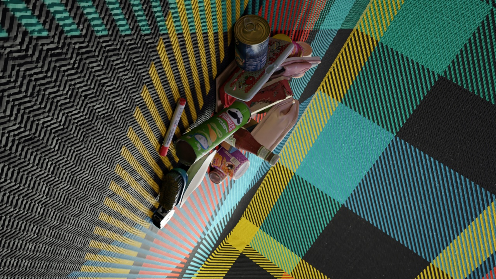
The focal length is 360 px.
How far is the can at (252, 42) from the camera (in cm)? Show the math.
Edge pixels: (252, 14), (252, 71)
True span across the line of sight: about 12.5 cm
Apparent span = 71 - 14 = 57 px
Distance from the camera = focal length * true span / apparent span = 360 * 12.5 / 57 = 78.9 cm
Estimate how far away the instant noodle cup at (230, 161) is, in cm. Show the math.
Edge pixels: (216, 152), (247, 169)
True span across the line of sight: about 12.3 cm
Apparent span = sqrt((247 - 216)^2 + (169 - 152)^2) = 35 px
Distance from the camera = focal length * true span / apparent span = 360 * 12.3 / 35 = 126.5 cm
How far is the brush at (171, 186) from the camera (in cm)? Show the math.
Edge pixels: (179, 167), (167, 210)
True span across the line of sight: about 11.7 cm
Apparent span = sqrt((179 - 167)^2 + (210 - 167)^2) = 45 px
Distance from the camera = focal length * true span / apparent span = 360 * 11.7 / 45 = 93.6 cm
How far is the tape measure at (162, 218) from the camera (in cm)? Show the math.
Edge pixels: (173, 208), (159, 228)
True span across the line of sight: about 7.1 cm
Apparent span = sqrt((173 - 159)^2 + (228 - 208)^2) = 24 px
Distance from the camera = focal length * true span / apparent span = 360 * 7.1 / 24 = 106.5 cm
